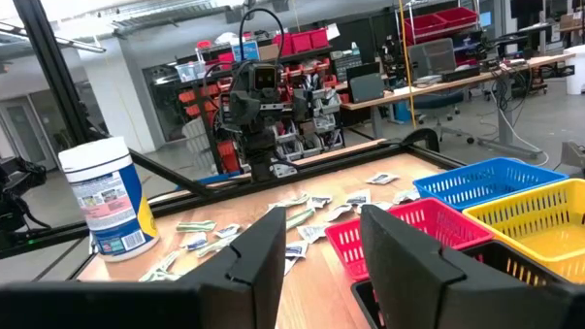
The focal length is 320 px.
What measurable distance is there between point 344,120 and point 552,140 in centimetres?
179.2

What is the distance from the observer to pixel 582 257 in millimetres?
265

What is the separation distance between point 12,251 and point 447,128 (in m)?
3.70

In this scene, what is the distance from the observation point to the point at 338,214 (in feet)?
1.78

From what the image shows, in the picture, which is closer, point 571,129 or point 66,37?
point 571,129

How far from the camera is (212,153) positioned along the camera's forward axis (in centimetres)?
267.6

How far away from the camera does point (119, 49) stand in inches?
193.22

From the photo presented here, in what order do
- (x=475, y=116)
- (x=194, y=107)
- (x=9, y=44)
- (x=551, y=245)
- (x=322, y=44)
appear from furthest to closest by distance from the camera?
(x=9, y=44), (x=475, y=116), (x=194, y=107), (x=322, y=44), (x=551, y=245)

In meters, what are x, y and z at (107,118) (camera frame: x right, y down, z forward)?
(-3.038, -0.747, 5.091)

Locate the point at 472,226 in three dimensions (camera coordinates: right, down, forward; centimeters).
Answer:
(19.2, 6.6, 33.2)

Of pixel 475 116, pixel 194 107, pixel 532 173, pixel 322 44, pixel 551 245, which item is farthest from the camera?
pixel 475 116

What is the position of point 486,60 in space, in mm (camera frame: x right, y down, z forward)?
(1648, -881, 2644)

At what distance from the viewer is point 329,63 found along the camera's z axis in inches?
96.54

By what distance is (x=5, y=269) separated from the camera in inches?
94.84

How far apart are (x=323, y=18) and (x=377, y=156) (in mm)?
4465

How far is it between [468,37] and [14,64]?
20.833 ft

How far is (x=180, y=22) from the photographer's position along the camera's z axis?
16.331 feet

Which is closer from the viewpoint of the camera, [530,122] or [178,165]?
[530,122]

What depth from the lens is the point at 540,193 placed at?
14.64 inches

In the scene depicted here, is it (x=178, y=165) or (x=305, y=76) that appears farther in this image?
(x=178, y=165)

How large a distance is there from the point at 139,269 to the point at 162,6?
16.607 ft

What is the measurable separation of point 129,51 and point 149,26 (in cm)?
52.5

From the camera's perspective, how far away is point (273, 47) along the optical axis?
2.22 meters
